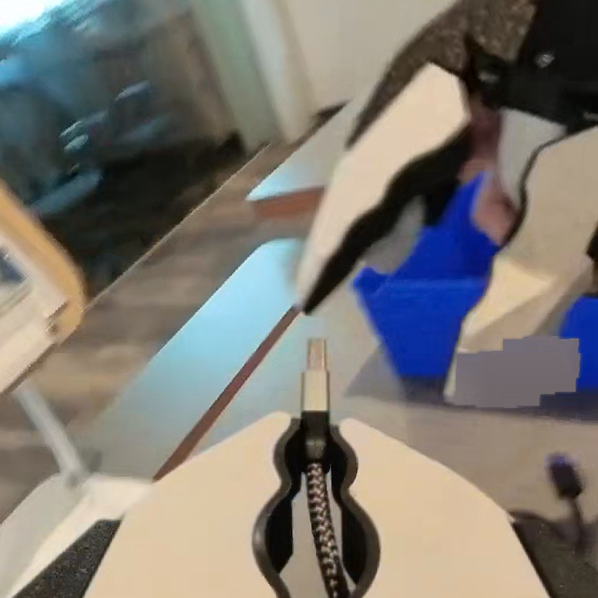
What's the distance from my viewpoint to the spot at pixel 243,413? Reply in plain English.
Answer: Roughly 624 mm from the viewpoint.
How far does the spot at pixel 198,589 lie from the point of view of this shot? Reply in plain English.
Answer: Its depth is about 75 mm.
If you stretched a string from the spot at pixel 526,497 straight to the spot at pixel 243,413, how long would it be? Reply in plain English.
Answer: My estimate is 306 mm.
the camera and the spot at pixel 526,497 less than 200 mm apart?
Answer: no
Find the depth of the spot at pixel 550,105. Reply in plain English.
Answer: Somewhere near 222 mm.
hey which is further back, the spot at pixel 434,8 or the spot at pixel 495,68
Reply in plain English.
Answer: The spot at pixel 434,8 is further away.
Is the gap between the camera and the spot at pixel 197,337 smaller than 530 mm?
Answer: no
